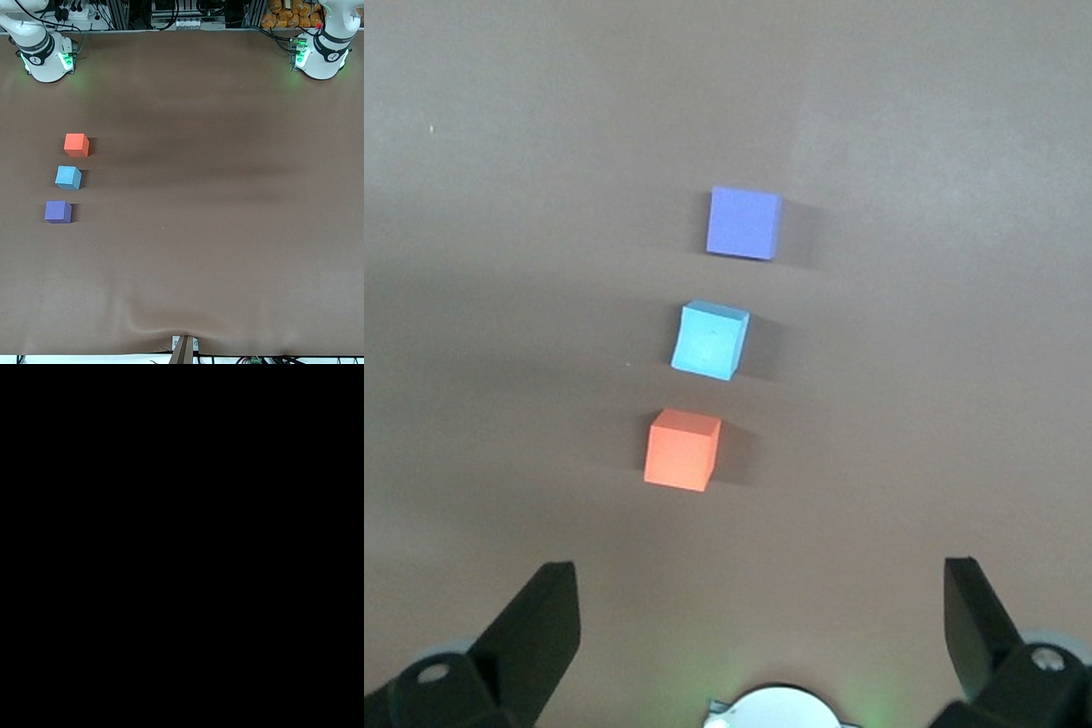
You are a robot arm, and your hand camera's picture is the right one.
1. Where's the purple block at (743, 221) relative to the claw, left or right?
Should be left.
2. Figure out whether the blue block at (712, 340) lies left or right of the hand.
That's left.
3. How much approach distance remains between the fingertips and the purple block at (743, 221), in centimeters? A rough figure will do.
43 cm more.
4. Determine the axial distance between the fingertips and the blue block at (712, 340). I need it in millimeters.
Roughly 441 mm.
